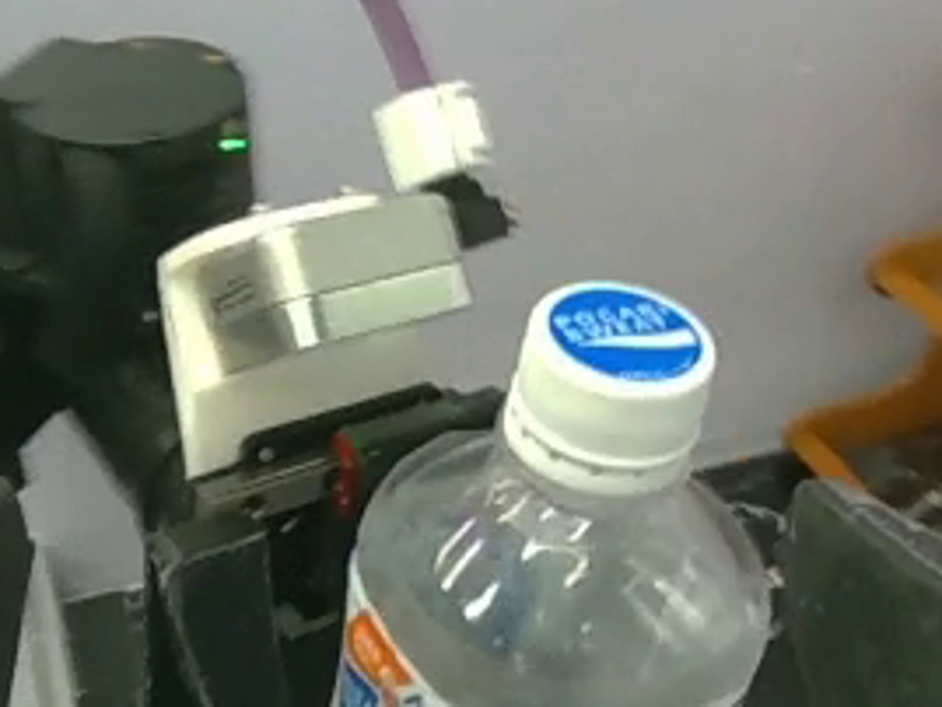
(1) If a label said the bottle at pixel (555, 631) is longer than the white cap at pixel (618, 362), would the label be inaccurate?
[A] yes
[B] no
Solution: [B]
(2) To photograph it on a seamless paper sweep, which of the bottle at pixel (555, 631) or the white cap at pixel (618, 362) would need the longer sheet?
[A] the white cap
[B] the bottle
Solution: [B]
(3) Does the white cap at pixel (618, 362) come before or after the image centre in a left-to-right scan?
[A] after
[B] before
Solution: [A]
